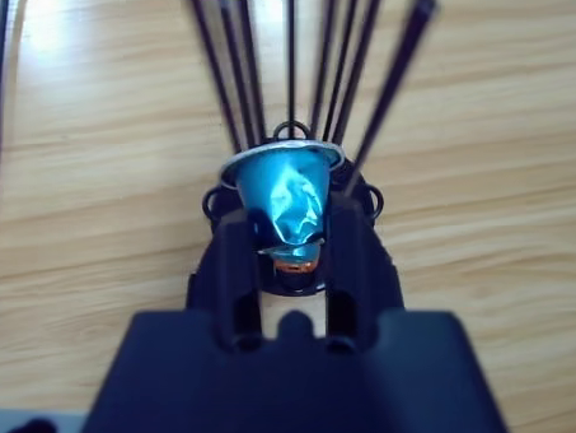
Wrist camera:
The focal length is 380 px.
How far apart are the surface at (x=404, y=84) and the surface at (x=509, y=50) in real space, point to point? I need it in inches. 3.8
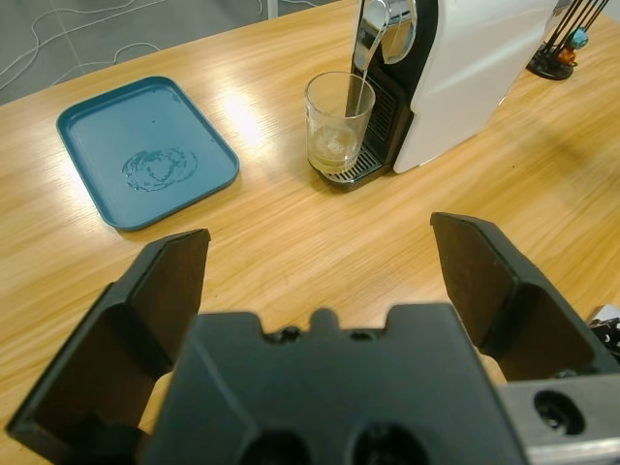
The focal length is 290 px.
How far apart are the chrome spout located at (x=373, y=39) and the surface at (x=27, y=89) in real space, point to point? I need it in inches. 83.2
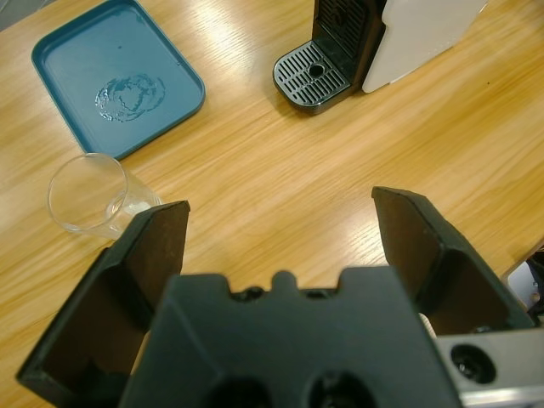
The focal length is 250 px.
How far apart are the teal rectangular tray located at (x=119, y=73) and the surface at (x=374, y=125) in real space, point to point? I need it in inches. 13.8
